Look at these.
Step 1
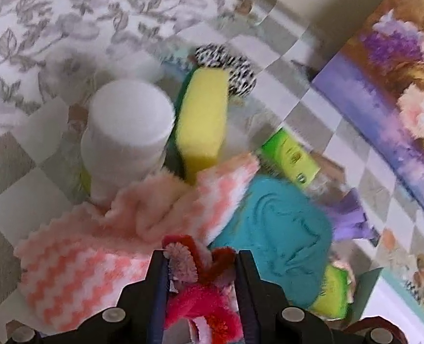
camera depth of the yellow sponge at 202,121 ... 8 inches
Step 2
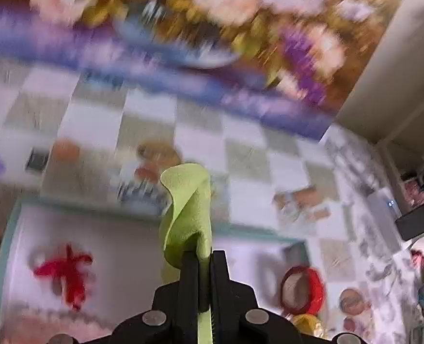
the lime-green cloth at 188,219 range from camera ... 5 inches
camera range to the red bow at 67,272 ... 8 inches
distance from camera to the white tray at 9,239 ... 8 inches
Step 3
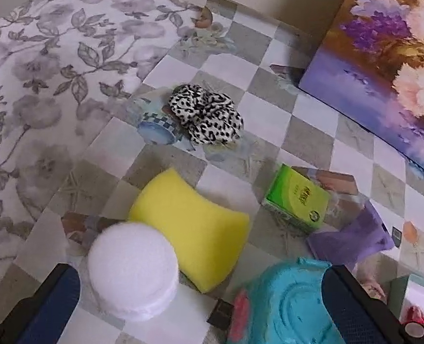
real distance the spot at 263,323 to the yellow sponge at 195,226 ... 4 inches
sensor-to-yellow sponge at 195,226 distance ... 10 inches
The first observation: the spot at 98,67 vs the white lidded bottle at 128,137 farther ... The spot at 98,67
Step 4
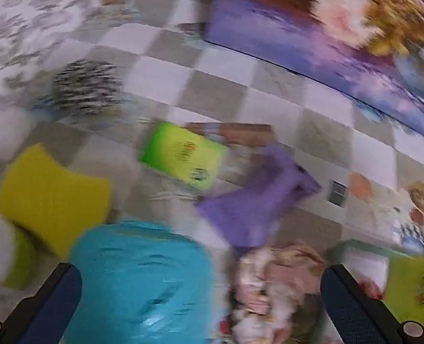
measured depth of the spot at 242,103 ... 13 inches
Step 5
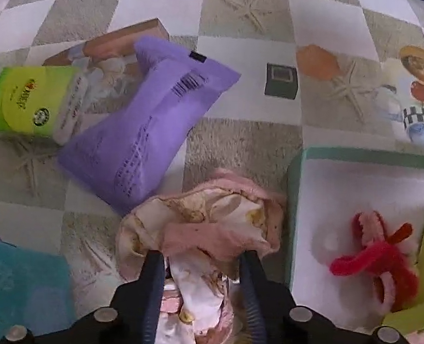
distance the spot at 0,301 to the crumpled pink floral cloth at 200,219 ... 4 inches
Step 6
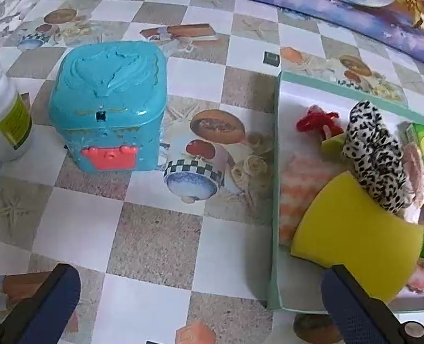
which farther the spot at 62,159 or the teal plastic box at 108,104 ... The spot at 62,159
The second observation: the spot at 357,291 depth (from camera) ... 14 inches
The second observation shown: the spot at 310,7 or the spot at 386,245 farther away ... The spot at 386,245
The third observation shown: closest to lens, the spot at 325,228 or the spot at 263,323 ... The spot at 263,323
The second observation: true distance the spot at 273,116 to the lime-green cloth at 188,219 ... 14 inches
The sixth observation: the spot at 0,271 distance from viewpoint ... 8 inches
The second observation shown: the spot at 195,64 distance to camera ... 15 inches
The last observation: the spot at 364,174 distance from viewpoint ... 8 inches
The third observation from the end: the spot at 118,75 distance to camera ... 13 inches
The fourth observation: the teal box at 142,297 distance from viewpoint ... 6 inches
